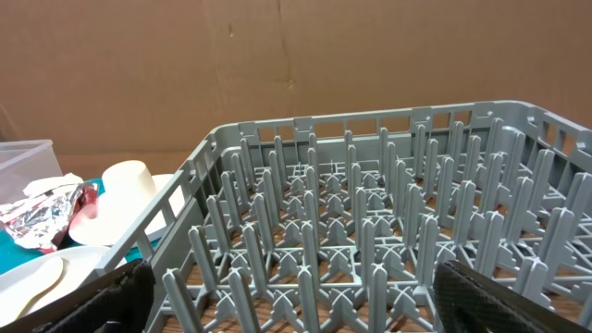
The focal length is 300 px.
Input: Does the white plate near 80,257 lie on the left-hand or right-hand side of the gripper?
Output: Left.
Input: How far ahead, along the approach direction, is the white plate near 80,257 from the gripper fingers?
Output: 21.8 cm.
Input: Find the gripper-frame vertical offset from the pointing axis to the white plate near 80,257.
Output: Down: 19.0 cm.
